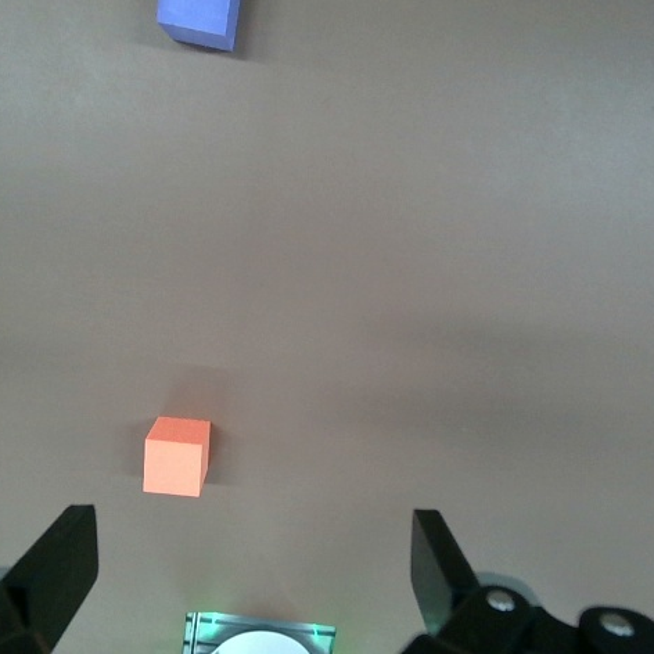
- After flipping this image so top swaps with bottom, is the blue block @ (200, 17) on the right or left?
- left
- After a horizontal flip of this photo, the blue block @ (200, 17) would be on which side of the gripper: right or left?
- right
